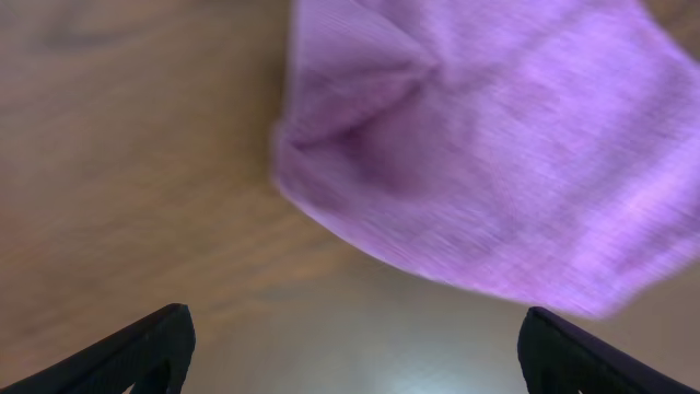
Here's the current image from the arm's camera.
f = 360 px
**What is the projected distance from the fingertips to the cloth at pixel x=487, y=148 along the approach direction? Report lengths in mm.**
roughly 138 mm

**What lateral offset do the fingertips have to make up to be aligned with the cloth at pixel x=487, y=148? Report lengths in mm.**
right 83 mm

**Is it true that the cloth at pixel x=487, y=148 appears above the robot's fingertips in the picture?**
yes

